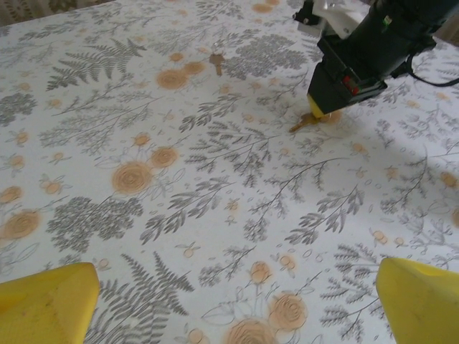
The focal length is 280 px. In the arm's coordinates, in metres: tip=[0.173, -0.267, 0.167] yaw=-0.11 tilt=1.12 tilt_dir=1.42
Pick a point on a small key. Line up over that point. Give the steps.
Small key: at (216, 59)
Spot straight below the gripper: (220, 340)
Offset right in the picture ~ -0.015 m
Offset up in the picture ~ 0.376 m
Picture right, in the arm's axes = (cos(yaw), sin(yaw)) = (cos(-0.11), sin(-0.11)) = (0.994, -0.110)
Picture up, in the arm's axes = (-sin(yaw), cos(yaw)) = (0.110, 0.994)
Move = offset right * picture right + offset up * picture up = -0.015 * (0.994, -0.110) + 0.376 * (0.110, 0.994) = (0.026, 0.375) m
Target = tip + move = (0.173, -0.267) + (0.026, 0.375) = (0.199, 0.108) m
Length of the move = sqrt(0.026**2 + 0.375**2) = 0.376 m
Lined up to begin with (within 0.02 m)? 0.376 >= 0.02, so no
